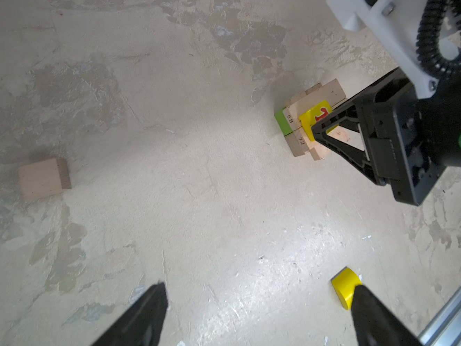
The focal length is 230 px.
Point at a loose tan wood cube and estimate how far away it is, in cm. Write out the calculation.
Position in the image: (42, 179)
Edge pixels: (40, 161), (49, 197)
Span in the image = sqrt((49 - 40)**2 + (197 - 161)**2) = 37 px
True span ~ 3.2 cm
Depth = focal length * true span / span in the image = 230 * 3.2 / 37 = 19.9 cm
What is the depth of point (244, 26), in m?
0.315
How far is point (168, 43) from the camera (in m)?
0.283
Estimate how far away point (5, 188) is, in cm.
21.9
